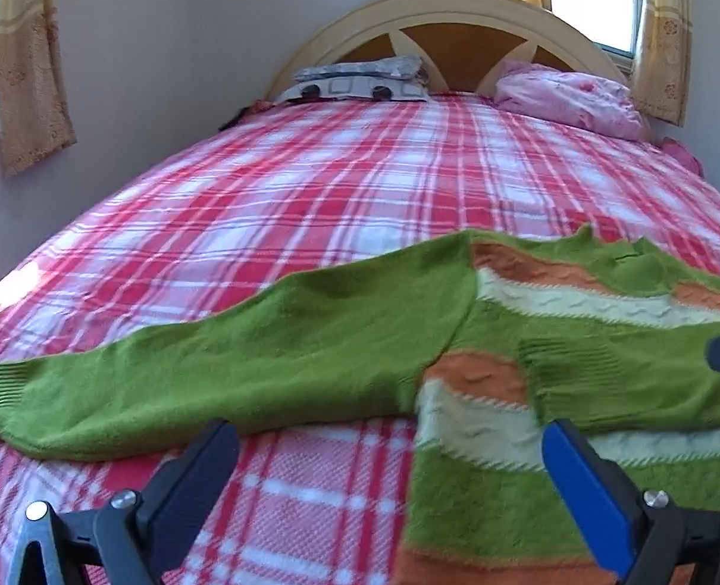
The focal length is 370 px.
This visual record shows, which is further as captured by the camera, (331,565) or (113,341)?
(113,341)

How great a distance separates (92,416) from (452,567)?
229mm

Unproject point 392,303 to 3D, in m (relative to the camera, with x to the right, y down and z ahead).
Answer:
(0.023, 0.008, 0.260)

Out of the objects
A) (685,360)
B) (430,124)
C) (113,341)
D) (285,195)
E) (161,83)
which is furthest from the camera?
(161,83)

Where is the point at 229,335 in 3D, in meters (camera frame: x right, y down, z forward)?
(-0.091, 0.029, 0.241)

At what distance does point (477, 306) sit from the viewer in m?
0.24

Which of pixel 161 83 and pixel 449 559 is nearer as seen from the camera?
pixel 449 559

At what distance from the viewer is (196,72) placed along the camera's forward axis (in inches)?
64.91

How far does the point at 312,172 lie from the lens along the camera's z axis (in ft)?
1.70

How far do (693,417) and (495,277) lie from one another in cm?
18.5

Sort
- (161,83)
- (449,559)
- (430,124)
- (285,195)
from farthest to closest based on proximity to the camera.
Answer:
(161,83)
(430,124)
(285,195)
(449,559)

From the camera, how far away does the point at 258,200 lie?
44.2 centimetres

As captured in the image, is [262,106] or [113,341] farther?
[262,106]

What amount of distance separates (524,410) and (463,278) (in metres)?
0.12

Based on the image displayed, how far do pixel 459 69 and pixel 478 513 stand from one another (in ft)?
5.56

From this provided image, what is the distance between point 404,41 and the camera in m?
1.35

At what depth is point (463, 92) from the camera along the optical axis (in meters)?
1.37

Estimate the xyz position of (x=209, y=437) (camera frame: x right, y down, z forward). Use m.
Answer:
(-0.044, 0.041, 0.093)

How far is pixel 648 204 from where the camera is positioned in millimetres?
445

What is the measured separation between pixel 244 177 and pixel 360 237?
11.41 inches

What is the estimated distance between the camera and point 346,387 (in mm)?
188

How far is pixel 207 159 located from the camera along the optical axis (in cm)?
67.6

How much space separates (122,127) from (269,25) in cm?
87.6
